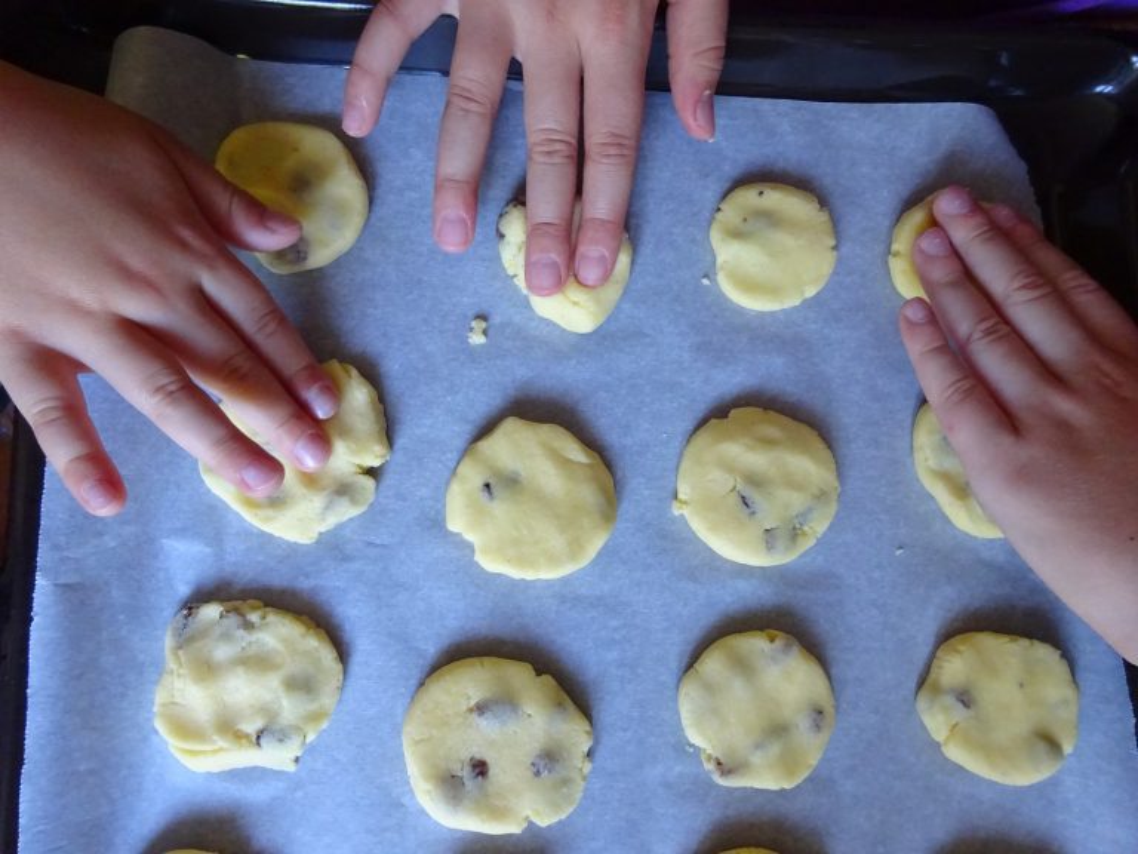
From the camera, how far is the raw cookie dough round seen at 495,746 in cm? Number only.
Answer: 43.3
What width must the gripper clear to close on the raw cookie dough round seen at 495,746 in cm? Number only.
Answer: 4.9
